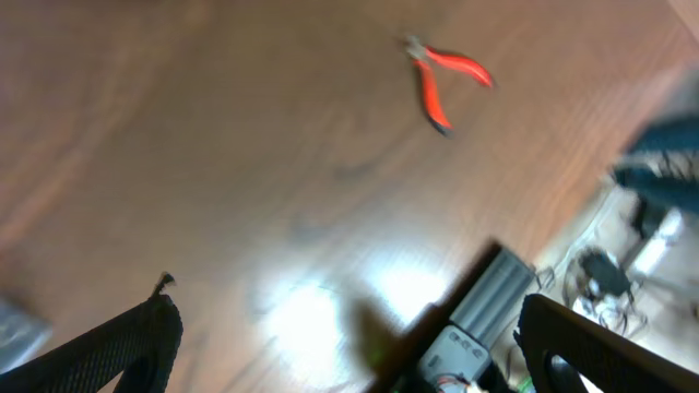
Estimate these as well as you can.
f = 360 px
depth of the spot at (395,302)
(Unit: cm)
40 centimeters
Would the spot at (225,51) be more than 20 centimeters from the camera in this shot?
yes
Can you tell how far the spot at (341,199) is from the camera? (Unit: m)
0.37 meters
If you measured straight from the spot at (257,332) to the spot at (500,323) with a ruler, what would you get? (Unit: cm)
27 centimeters
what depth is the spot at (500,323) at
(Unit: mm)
402 millimeters
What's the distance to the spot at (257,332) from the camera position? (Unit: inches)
15 inches
